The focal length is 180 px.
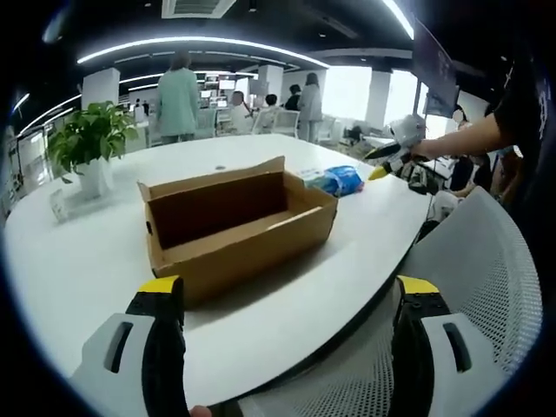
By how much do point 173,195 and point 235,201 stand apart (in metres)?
0.124

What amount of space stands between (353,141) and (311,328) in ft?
16.190

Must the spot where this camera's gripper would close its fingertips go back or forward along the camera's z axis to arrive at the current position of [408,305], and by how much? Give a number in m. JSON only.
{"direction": "back", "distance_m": 0.058}

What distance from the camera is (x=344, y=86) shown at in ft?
15.263

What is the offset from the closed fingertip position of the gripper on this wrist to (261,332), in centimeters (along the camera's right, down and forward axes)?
(-2.7, 11.0, 5.9)

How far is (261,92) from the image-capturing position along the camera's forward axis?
138.75 inches

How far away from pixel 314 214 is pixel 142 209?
40.9cm

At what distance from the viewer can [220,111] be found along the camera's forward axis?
2.763 metres

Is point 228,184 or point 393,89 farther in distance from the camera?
point 393,89

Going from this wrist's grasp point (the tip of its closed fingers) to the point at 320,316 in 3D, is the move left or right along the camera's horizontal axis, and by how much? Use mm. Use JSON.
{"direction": "right", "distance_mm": 49}

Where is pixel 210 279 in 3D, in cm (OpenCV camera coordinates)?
(-9.2, 9.4, 19.7)

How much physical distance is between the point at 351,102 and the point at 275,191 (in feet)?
18.222

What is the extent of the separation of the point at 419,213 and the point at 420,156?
0.212 m

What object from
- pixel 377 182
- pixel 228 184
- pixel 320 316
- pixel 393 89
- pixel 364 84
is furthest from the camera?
pixel 364 84

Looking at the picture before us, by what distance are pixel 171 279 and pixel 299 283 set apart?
20.3cm

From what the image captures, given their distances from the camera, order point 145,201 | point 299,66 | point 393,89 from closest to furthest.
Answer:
point 145,201 < point 393,89 < point 299,66

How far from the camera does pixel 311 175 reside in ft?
1.481

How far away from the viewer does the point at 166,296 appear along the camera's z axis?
7.3cm

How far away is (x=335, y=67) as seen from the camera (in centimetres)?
457.7

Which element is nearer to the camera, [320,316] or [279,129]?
[320,316]

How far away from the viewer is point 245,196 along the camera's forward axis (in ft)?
1.185

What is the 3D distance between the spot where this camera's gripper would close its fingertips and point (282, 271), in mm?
162

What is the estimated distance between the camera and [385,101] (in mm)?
3989

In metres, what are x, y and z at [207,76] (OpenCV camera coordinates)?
(-1.489, -2.369, 2.664)

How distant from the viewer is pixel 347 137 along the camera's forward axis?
177.70 inches

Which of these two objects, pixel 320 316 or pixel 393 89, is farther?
pixel 393 89

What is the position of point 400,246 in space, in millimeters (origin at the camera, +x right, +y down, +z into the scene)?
(256, 99, 346)
